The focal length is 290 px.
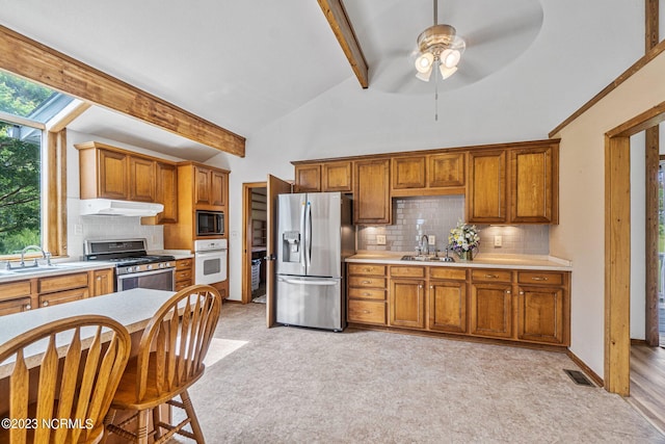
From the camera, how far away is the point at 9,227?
314 centimetres

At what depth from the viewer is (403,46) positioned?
3.82 m

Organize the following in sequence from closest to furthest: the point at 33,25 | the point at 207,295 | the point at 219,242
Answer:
the point at 207,295
the point at 33,25
the point at 219,242

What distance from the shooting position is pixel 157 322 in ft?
3.98

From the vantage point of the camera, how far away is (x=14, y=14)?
2104mm

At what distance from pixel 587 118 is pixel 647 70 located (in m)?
0.80

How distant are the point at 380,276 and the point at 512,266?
143 centimetres

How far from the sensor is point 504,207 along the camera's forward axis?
342cm

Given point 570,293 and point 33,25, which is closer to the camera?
point 33,25

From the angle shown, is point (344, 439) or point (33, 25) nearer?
point (344, 439)

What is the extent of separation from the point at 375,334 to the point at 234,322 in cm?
192

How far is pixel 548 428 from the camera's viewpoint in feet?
6.30

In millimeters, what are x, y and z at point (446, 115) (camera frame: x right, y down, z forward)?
(1550, -1444, 3955)

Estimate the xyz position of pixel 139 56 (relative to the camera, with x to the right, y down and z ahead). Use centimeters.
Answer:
(-182, -156, 275)

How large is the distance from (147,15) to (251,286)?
13.4ft

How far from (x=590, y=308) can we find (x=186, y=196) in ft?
16.6

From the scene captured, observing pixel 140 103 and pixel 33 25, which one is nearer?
pixel 33 25

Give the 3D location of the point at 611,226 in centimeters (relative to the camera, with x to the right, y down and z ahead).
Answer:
(220, 3, 229)

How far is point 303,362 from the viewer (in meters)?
2.84

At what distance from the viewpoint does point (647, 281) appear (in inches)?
124

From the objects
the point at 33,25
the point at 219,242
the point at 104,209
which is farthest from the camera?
the point at 219,242

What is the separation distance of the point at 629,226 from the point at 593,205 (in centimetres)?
34

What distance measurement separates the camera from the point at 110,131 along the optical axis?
12.6 ft
